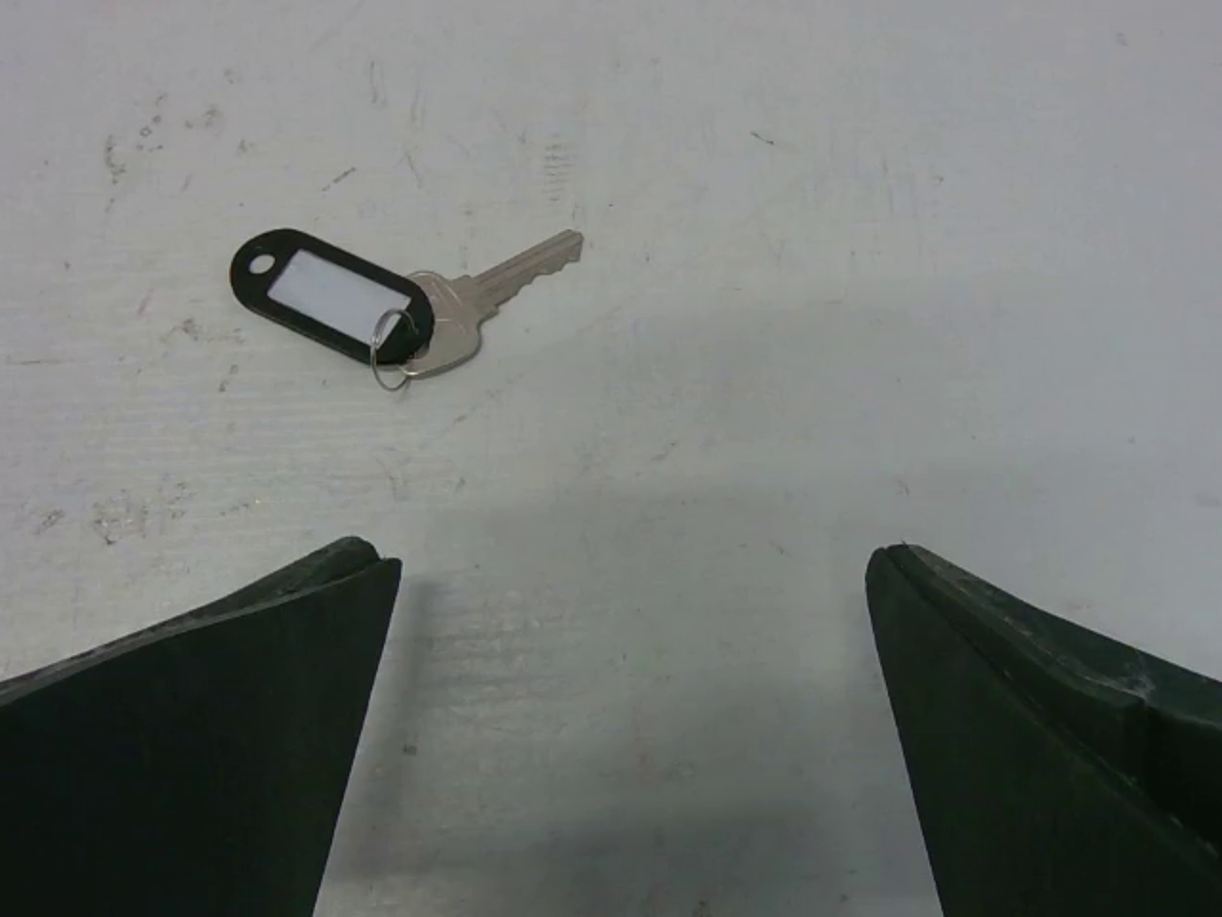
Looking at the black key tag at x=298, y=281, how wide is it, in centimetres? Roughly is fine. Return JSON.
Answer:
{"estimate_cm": 2}
